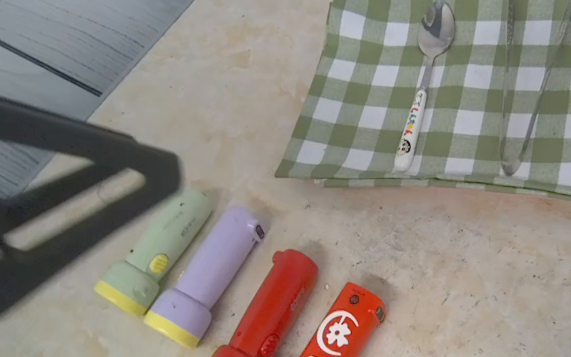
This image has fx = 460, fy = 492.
estimated 3D distance, the point at <559, 50> to the point at <366, 154> (inches): 7.6
distance between the point at <195, 76> and the point at <296, 129> (inches): 7.6
depth at the point at <296, 129> (inches): 18.4
the point at <559, 50> distance from viewpoint (inches): 14.9
the point at <242, 222> observed depth (inches): 16.7
the point at <195, 76> observed depth (inches): 24.0
the point at <246, 304> z distance from camera (inches): 16.2
depth to the point at <455, 353> (inches): 11.8
